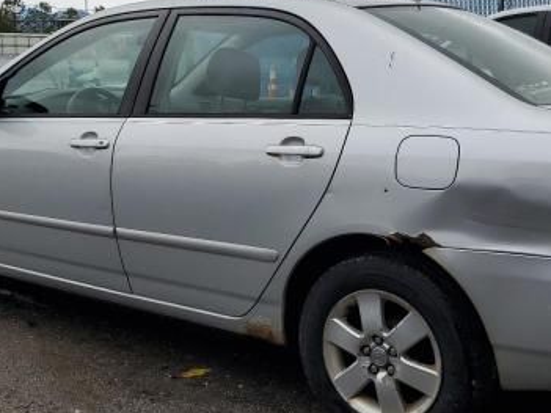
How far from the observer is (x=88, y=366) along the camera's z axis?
388cm

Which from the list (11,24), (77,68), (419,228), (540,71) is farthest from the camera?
(11,24)

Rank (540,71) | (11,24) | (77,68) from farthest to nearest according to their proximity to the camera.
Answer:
(11,24), (77,68), (540,71)

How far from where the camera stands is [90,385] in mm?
3668

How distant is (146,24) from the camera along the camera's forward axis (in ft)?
12.6

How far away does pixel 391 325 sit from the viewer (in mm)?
2921

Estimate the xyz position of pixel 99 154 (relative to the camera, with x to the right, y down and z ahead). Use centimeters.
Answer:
(-73, -22, 371)

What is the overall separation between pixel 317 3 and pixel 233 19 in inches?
16.0

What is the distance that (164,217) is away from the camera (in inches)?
137

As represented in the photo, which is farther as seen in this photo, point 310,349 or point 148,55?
point 148,55

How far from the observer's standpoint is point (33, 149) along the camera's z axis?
400 cm

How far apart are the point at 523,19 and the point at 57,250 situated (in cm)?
569

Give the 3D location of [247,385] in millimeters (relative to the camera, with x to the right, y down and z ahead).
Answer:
(-116, 740, 3659)

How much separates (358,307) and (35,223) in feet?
5.68

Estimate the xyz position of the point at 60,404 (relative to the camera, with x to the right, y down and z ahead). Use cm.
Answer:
(-84, 77, 348)

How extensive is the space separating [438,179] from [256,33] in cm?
110

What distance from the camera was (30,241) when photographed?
13.4 ft

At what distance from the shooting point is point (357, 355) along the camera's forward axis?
299 centimetres

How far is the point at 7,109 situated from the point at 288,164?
180 cm

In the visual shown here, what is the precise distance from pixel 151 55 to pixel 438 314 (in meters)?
1.73

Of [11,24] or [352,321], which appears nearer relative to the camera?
[352,321]

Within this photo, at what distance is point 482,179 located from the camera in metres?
2.64

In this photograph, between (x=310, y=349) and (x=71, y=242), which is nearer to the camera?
(x=310, y=349)
